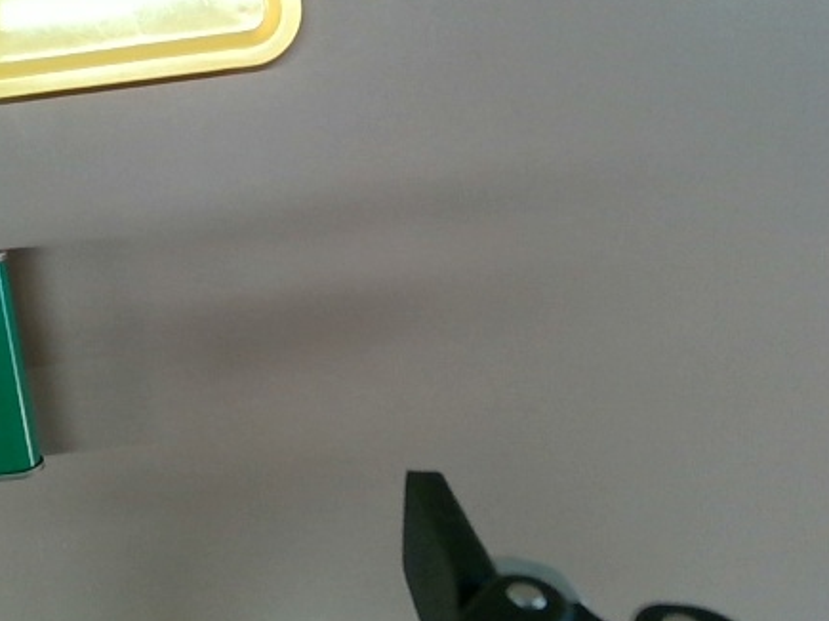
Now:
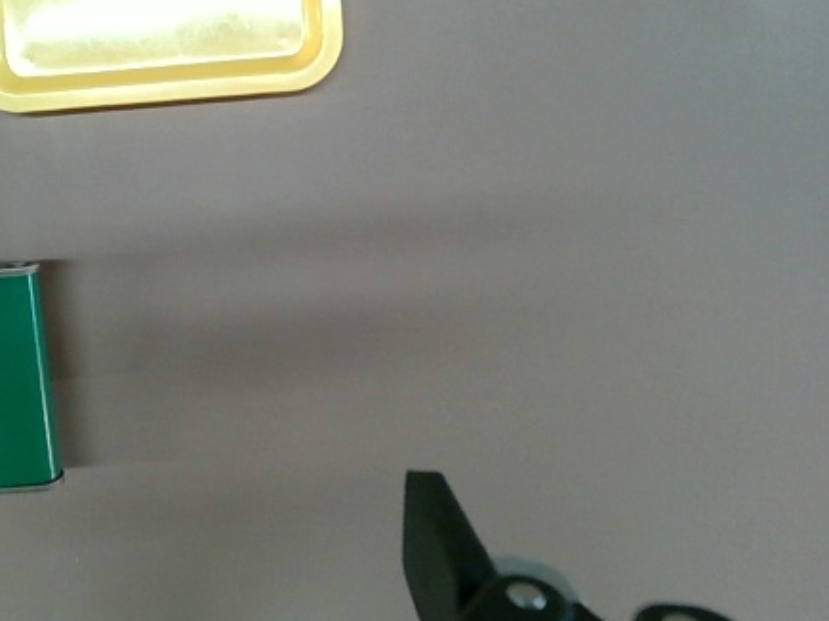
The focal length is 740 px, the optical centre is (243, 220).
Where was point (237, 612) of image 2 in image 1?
[227, 590]
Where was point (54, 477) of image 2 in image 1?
[33, 464]
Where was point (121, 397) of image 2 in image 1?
[99, 382]
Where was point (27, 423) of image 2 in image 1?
[3, 412]
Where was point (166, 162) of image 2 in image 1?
[132, 144]
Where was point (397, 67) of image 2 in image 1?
[360, 37]
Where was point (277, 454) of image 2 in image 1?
[258, 432]
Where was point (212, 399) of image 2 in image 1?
[191, 380]
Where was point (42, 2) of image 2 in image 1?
out of view
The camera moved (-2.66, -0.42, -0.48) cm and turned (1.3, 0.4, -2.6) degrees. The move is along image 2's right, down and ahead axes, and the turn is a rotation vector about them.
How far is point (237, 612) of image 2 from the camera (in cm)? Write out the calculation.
Same point in image 1: (227, 590)
Lens distortion: small
Corrected for the turn = (227, 590) rotated by (-1.3, -0.4, 2.6) degrees = (204, 610)
Shift in x = 204 - 237 = -33 px
Pixels from centre = 204 - 243 = -39 px
Depth = (focal length · move right - pixels from centre · move ahead) / shift = (740 · (-2.66) - (-39) · (-0.48)) / (-33) = (-1968.4 - 18.72) / (-33) = -1987.12 / (-33) = 60.2 cm
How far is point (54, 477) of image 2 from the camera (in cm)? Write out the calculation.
Same point in image 1: (33, 464)
Lens distortion: small
Corrected for the turn = (33, 464) rotated by (-1.3, -0.4, 2.6) degrees = (14, 473)
Shift in x = 14 - 54 = -40 px
Pixels from centre = 14 - 243 = -229 px
Depth = (focal length · move right - pixels from centre · move ahead) / shift = (740 · (-2.66) - (-229) · (-0.48)) / (-40) = (-1968.4 - 109.92) / (-40) = -2078.32 / (-40) = 52.0 cm
